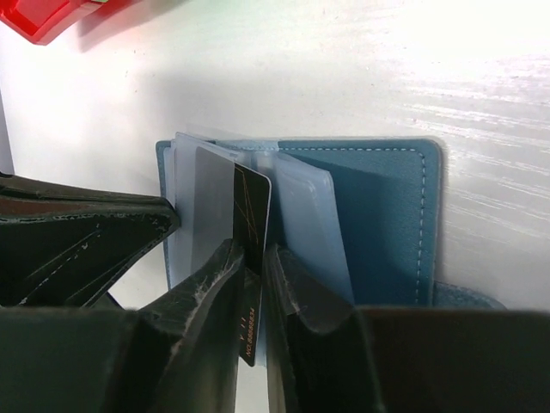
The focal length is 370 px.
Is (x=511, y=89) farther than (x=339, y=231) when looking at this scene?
No

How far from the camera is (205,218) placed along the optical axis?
17.2 cm

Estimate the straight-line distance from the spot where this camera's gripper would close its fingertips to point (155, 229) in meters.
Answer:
0.06

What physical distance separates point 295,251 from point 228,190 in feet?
0.13

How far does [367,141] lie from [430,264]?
0.04m

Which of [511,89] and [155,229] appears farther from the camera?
[155,229]

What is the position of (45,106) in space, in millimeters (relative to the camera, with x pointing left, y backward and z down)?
(238, -372, -104)

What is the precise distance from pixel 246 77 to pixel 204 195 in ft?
0.18

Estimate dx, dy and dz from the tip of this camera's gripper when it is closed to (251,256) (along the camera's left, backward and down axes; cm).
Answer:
(0.1, 0.5, 0.2)

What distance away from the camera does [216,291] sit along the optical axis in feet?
0.29

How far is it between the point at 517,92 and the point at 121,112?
22.3 centimetres

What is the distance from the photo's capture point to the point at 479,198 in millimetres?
97

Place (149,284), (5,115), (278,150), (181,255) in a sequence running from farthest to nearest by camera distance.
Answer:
(5,115) > (149,284) > (181,255) > (278,150)

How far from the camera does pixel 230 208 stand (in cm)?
15.4

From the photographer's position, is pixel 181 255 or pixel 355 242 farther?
pixel 181 255

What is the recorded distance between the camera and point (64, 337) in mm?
31

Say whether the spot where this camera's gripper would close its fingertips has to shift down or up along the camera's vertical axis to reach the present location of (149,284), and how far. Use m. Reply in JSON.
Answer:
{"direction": "down", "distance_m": 0.039}

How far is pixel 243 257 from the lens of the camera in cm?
13.1

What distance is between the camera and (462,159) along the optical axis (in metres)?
0.10

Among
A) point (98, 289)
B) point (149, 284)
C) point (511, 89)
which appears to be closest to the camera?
point (511, 89)

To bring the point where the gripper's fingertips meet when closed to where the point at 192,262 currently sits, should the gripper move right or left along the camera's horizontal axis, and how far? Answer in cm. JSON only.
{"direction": "left", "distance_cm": 3.4}

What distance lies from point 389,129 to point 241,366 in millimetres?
147

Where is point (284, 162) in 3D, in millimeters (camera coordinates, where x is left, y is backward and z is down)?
(-3, -135, -16)

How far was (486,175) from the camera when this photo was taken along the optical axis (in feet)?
0.31

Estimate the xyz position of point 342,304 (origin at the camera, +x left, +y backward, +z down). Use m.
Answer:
(-0.015, -0.084, 0.022)

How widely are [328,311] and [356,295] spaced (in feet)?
0.18

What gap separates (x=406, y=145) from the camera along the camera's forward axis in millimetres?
108
